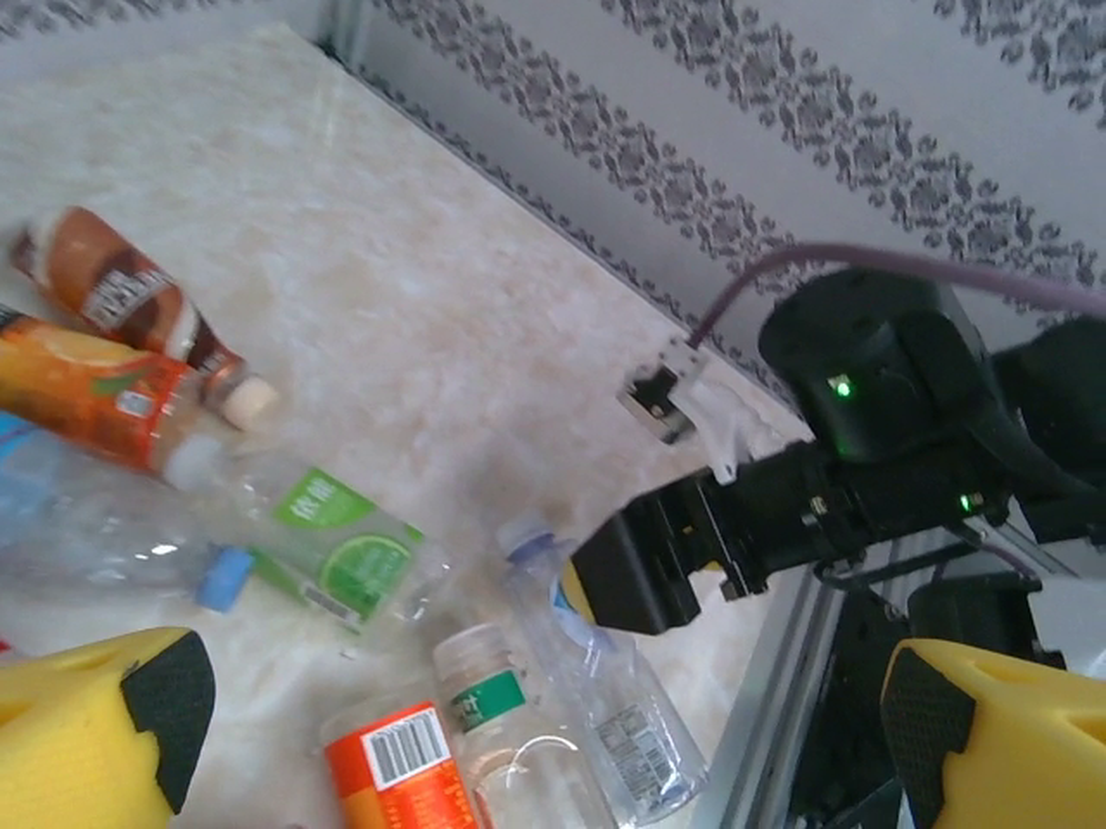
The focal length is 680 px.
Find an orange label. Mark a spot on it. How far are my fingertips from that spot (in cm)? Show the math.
Where the fingertips would meet: pixel (547, 668), depth ≈ 9.4 cm
Orange label: pixel (393, 769), depth ≈ 29.7 cm
Forward = object depth − fingertip depth = 29.7 − 9.4 = 20.3 cm
Right of the fingertips ≈ -6.6 cm
Down from the fingertips ≈ 11.9 cm
Straight-line distance = √(forward² + right² + down²) = √(20.3² + (-6.6)² + 11.9²) = 24.4 cm
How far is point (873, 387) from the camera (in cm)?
25.7
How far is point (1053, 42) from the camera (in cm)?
47.5
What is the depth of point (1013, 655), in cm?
36.7
